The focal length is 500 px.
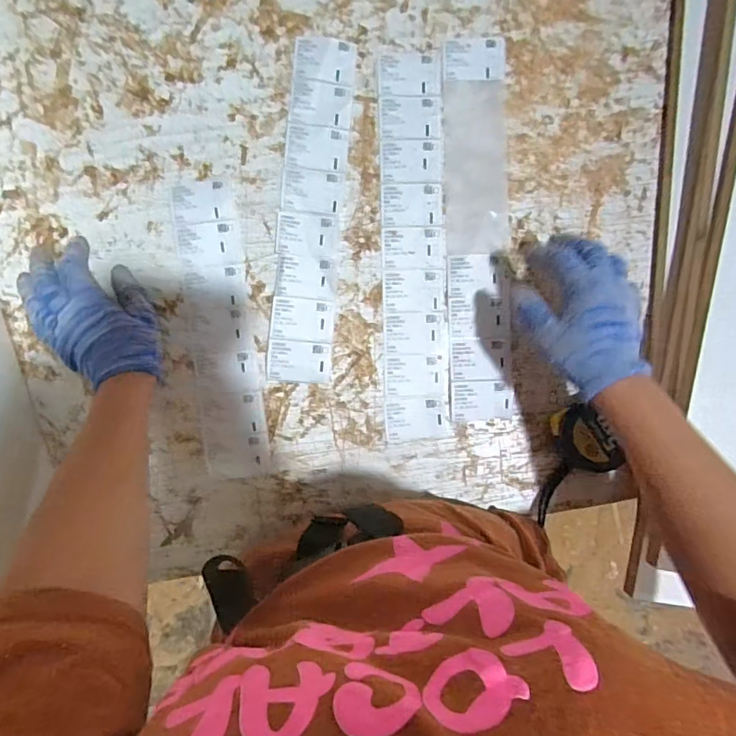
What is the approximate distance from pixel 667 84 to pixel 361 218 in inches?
12.82

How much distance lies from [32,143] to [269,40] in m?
0.242

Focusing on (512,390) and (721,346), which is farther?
(721,346)

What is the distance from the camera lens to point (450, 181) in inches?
19.19

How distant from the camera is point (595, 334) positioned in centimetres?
37.9

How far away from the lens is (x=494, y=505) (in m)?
0.500

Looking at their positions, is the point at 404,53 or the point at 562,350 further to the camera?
the point at 404,53

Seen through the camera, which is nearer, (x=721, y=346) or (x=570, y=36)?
(x=570, y=36)

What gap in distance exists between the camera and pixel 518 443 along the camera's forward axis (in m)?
0.500

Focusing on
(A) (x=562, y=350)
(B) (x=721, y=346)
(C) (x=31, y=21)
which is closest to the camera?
(A) (x=562, y=350)

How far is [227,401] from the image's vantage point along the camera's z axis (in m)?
0.483

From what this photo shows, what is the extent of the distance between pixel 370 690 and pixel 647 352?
433mm

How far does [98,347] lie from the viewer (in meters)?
0.435

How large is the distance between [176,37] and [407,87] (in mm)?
223

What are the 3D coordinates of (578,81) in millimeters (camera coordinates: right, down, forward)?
(208, -283, 494)

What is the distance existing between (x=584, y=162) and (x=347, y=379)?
0.317m

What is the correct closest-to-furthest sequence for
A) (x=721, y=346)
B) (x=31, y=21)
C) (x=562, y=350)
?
(x=562, y=350), (x=31, y=21), (x=721, y=346)

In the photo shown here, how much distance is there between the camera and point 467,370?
1.611 feet

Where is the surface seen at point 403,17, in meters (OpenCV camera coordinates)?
(0.034, -0.338, 0.483)

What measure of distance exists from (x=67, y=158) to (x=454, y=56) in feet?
1.252

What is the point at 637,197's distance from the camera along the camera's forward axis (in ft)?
1.627

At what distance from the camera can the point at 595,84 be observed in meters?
0.496

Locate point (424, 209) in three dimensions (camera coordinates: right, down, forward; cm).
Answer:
(5.5, -15.4, 48.6)
